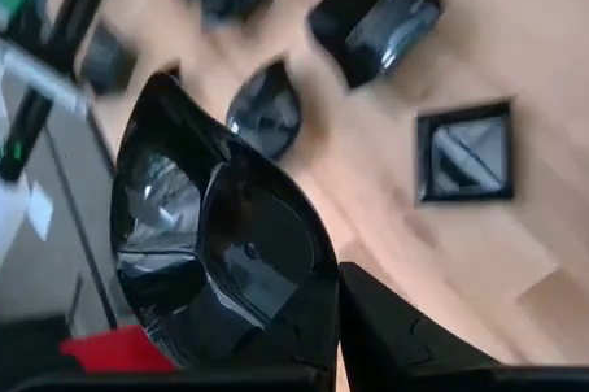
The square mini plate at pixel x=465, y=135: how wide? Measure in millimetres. 58 millimetres.
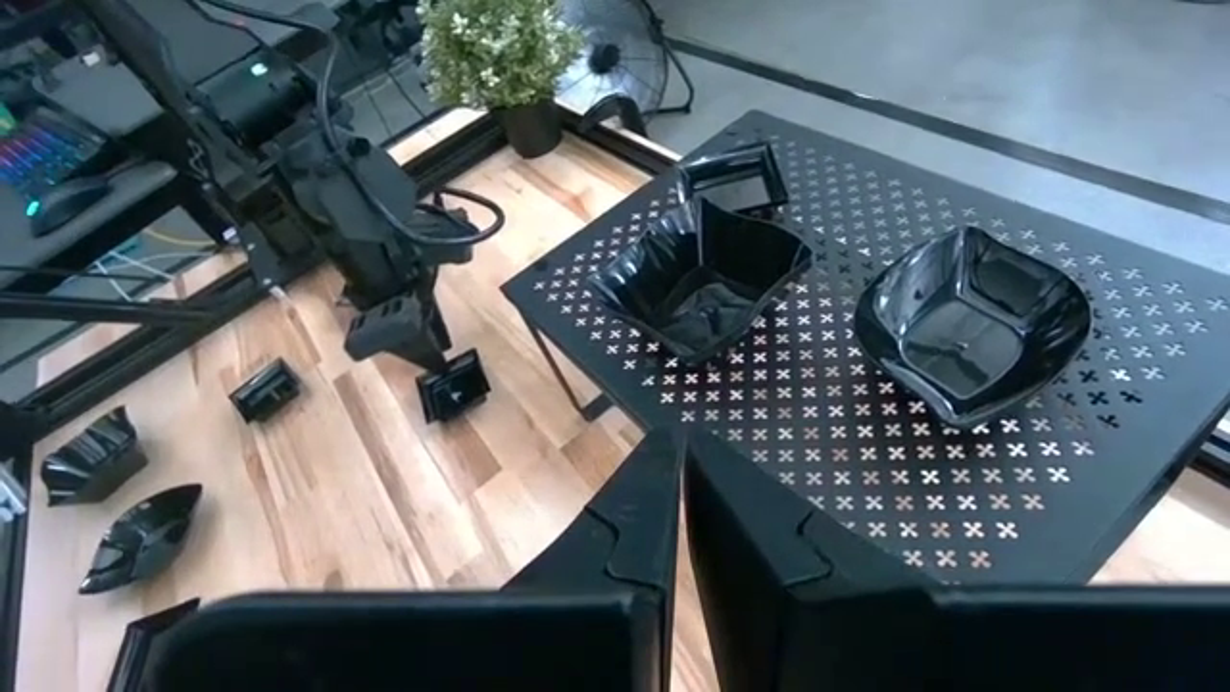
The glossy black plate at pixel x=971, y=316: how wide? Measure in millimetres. 78 millimetres.
